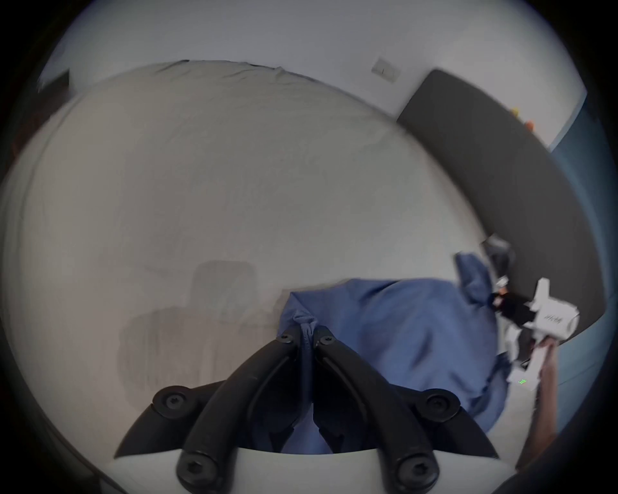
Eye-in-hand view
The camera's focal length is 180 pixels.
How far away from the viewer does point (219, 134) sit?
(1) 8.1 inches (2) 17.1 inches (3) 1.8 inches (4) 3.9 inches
(1)
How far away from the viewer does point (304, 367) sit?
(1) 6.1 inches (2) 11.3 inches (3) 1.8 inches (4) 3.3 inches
(4)
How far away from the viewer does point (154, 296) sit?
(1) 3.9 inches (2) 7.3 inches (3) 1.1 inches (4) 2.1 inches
(1)
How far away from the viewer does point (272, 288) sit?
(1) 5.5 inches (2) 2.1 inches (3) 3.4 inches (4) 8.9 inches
(1)
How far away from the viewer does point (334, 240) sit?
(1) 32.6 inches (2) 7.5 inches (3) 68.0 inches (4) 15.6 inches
(2)
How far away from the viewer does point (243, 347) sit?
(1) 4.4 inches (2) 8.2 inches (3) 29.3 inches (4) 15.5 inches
(1)
